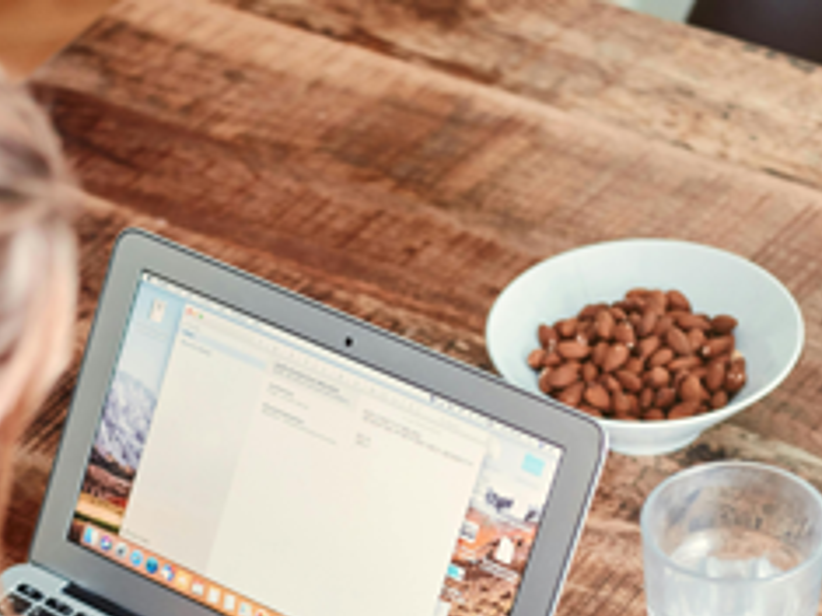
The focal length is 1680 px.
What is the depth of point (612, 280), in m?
1.24
